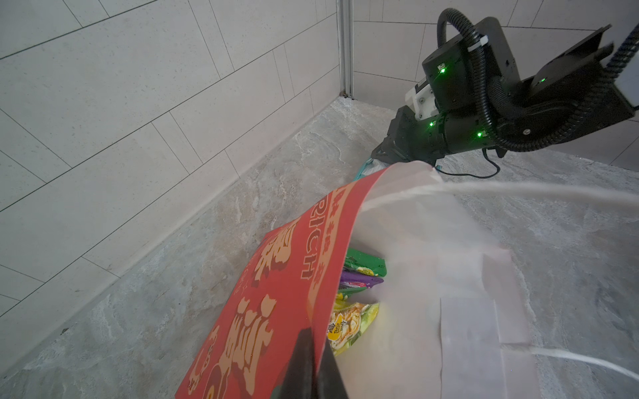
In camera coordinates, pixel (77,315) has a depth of 40.1 centimeters.
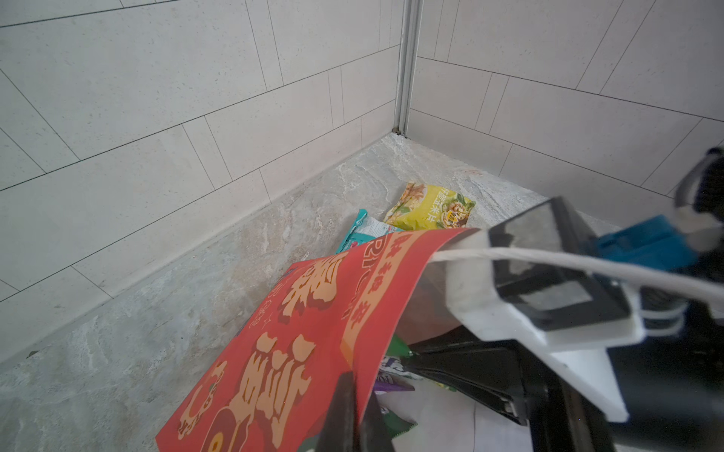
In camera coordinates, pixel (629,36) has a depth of 43.0 centimeters.
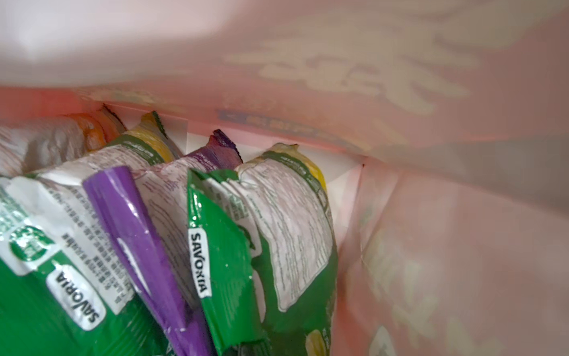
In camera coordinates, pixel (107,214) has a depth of 7.7 centimeters.
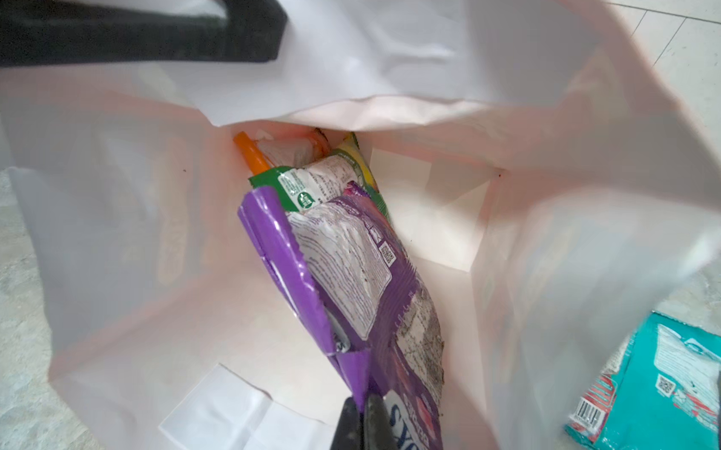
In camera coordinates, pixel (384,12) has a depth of 8.3 centimeters.
